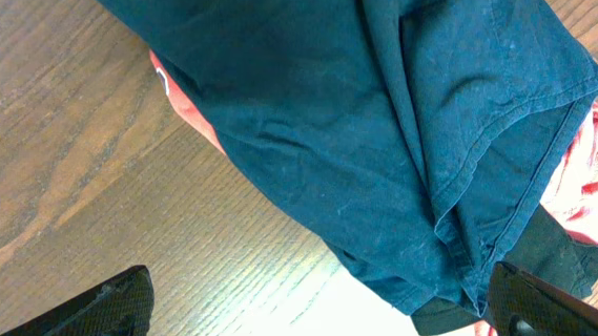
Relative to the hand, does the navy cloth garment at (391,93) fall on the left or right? With respect to the fingers, the navy cloth garment at (391,93) is located on the right.
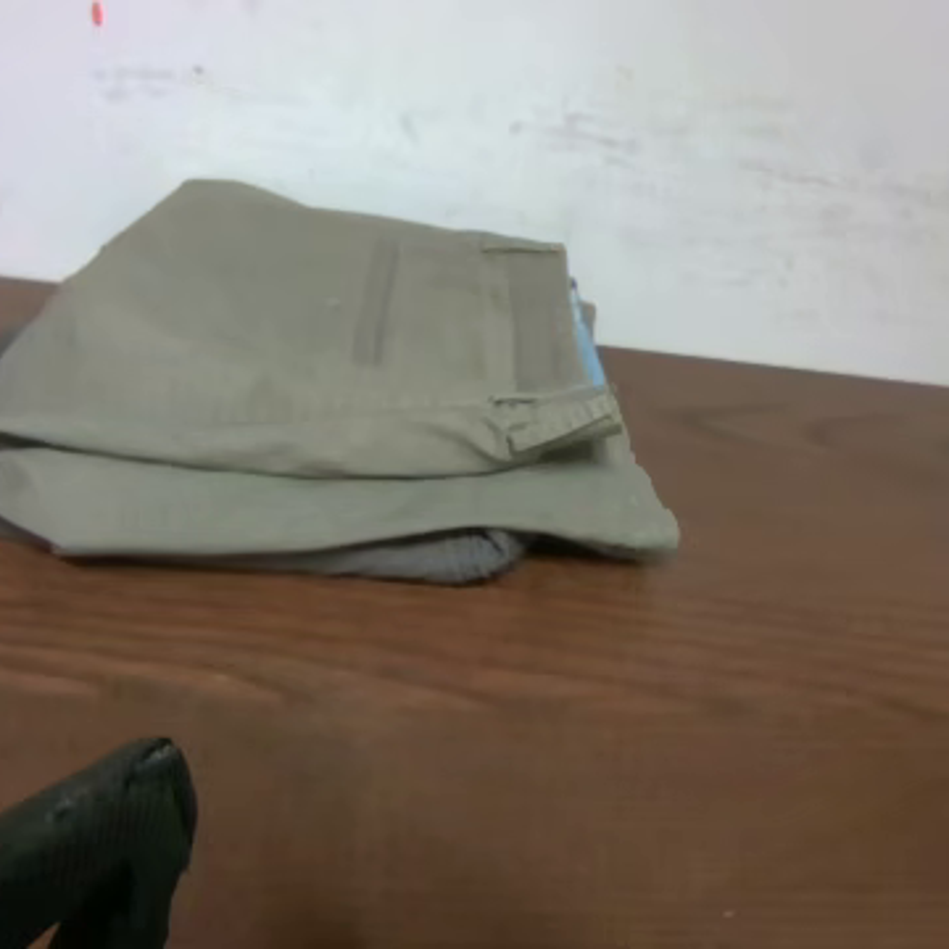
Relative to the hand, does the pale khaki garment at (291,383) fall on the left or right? With respect to the fingers, the pale khaki garment at (291,383) is located on the left.
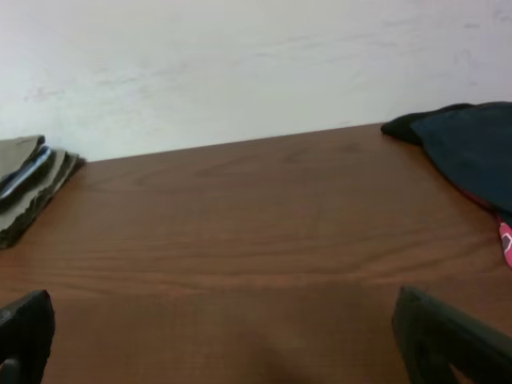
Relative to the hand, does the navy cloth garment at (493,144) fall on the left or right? With respect to the fingers, the navy cloth garment at (493,144) is located on the right.
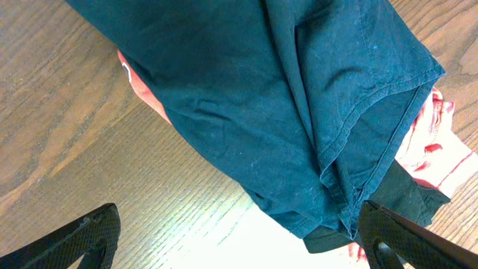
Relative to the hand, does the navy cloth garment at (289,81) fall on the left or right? With respect to the fingers, the navy cloth garment at (289,81) is located on the right.
